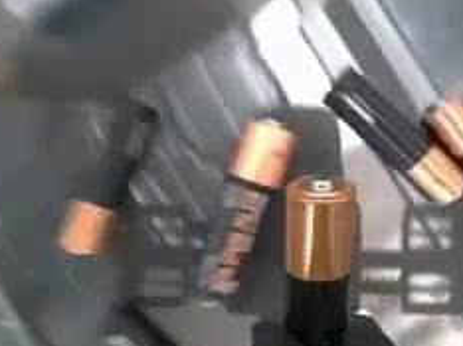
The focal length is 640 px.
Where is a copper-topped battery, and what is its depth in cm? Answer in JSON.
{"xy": [315, 261], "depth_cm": 9.6}
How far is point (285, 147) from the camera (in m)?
0.171
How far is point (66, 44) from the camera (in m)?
0.177
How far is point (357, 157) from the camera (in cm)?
17.5
